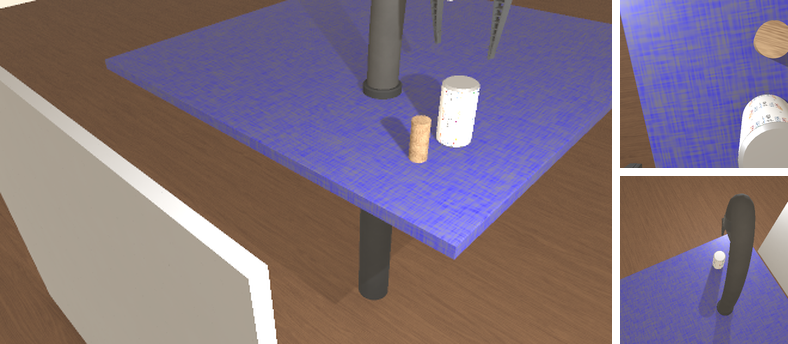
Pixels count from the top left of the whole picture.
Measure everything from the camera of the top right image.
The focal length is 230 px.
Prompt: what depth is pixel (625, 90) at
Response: 106.2cm.

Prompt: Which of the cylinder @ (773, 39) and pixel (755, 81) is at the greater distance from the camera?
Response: Pixel (755, 81).

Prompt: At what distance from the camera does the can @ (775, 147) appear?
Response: 17.5cm.

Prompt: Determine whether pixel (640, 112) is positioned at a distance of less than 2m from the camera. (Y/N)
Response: Y.

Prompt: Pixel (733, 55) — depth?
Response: 29.1cm.

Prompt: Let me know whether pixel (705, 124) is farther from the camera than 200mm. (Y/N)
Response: Y.

